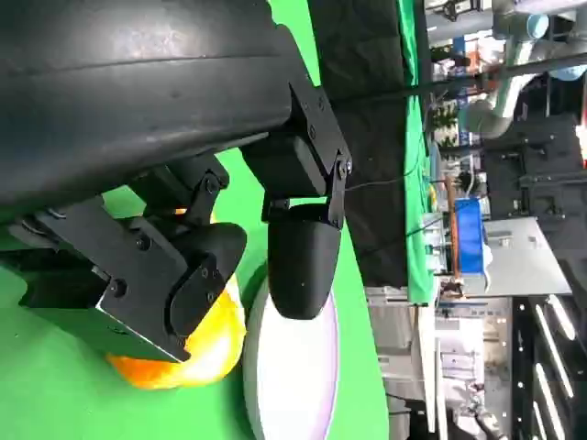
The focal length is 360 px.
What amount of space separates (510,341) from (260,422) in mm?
6217

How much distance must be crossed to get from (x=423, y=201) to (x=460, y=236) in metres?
0.180

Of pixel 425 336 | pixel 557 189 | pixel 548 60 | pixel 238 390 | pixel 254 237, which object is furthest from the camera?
pixel 557 189

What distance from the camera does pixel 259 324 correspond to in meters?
0.266

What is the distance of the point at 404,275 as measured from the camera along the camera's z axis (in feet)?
3.658

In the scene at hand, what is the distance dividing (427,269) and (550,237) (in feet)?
4.731

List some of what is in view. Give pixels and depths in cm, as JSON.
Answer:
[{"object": "plate", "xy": [293, 384], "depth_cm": 35.3}, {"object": "bread", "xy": [198, 345], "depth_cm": 17.3}]

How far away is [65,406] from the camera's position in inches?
5.96

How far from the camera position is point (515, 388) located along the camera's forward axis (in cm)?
519.8

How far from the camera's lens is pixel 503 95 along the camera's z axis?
1385mm

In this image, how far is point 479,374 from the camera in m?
5.449

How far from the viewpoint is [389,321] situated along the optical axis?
137.4 centimetres

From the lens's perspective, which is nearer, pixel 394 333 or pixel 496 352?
pixel 394 333

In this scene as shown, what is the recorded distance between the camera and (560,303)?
16.760ft

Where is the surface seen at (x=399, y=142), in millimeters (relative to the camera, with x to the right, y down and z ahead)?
(261, -205, 935)

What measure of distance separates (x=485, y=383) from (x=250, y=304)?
6.305 m

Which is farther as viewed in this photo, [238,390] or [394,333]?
[394,333]

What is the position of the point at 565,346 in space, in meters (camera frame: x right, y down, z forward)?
(3.745, 1.760, 5.007)
